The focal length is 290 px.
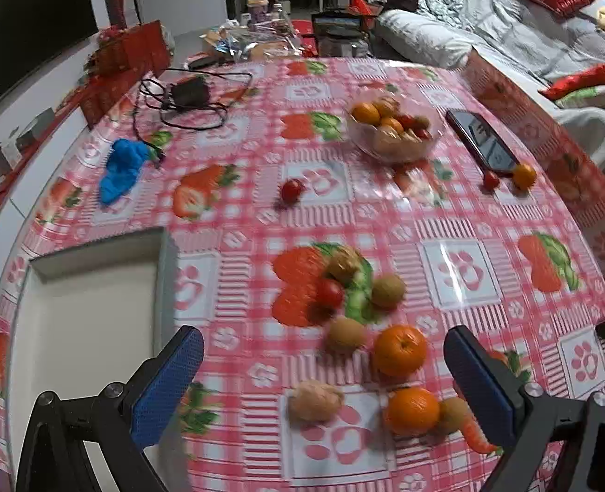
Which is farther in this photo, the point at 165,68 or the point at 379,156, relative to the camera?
the point at 165,68

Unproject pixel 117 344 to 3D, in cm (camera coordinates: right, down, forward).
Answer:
(-16.2, 8.4, 19.9)

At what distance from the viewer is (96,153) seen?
14.53 inches

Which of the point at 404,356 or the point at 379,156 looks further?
the point at 379,156

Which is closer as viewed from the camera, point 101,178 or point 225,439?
point 225,439

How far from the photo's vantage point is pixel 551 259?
225 mm

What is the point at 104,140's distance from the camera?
38.9cm

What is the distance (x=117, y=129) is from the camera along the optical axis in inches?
16.36

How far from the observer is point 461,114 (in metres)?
0.378

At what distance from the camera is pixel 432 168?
31.0 centimetres

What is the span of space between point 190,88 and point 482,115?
50.0 centimetres

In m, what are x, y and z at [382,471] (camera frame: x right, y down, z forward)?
(0.051, 0.151, 0.141)

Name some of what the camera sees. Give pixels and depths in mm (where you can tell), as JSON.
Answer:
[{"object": "orange", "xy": [524, 175], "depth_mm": 272}, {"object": "sofa", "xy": [539, 37]}, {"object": "walnut", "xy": [315, 402], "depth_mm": 158}, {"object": "phone", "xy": [481, 141], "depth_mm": 335}, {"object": "blue cloth", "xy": [121, 169], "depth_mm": 329}, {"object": "cherry tomato", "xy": [330, 293], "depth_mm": 205}]

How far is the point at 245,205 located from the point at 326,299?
0.136m

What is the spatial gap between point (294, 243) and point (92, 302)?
21.2 centimetres

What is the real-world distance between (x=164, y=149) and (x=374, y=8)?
2.359m

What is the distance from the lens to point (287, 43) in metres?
0.754

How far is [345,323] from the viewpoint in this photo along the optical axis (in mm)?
187
